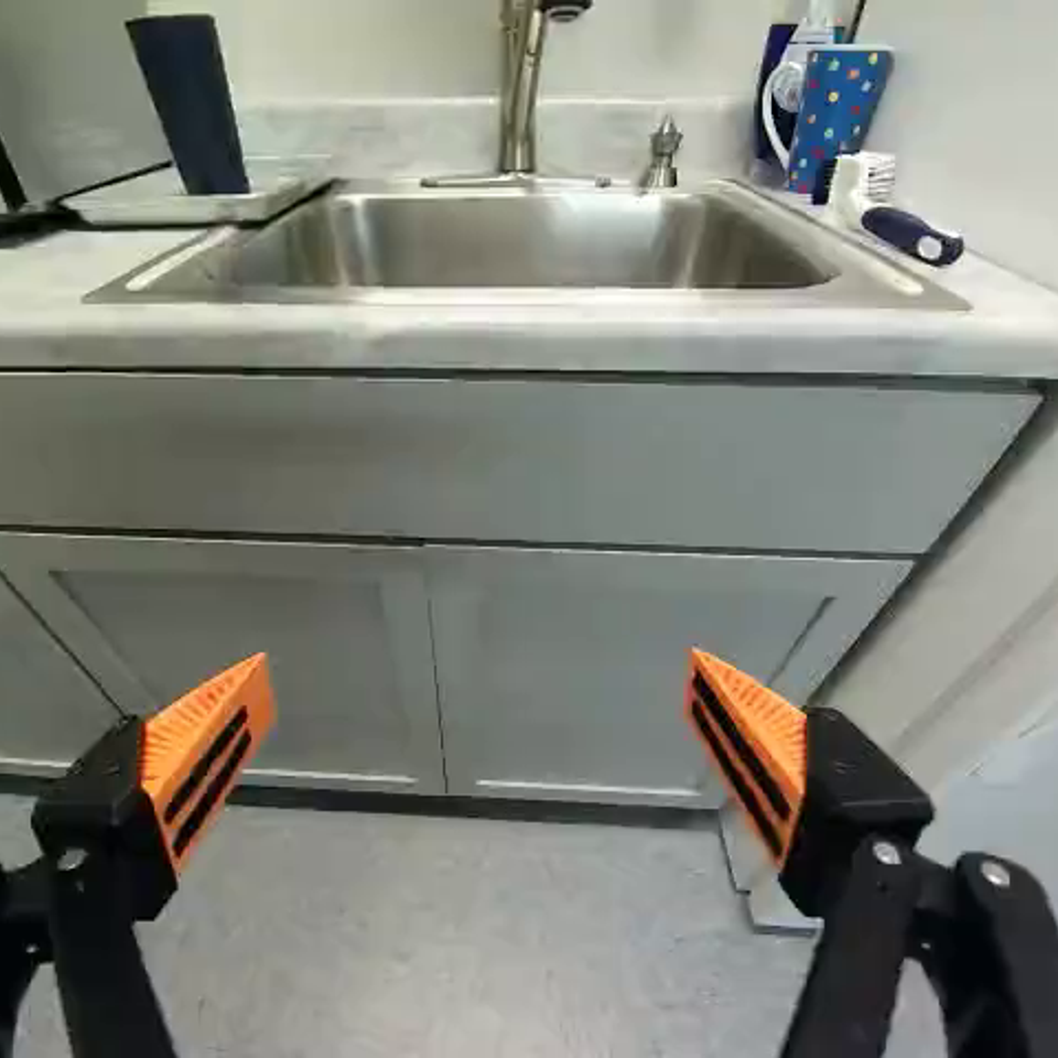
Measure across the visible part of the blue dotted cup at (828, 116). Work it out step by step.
Real size ~ 8.0 cm
Endpoints: (800, 111), (869, 125)
Size in the image = sqrt((869 - 800)**2 + (125 - 111)**2) = 70 px
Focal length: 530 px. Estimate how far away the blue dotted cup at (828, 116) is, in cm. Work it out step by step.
Depth = focal length * real size / size in the image = 530 * 8.0 / 70 = 60.6 cm
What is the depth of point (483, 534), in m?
0.483
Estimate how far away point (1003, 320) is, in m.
0.344
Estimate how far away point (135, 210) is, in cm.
54.9
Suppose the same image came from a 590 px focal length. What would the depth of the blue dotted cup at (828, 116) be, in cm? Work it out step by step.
Depth = focal length * real size / size in the image = 590 * 8.0 / 70 = 67.4 cm
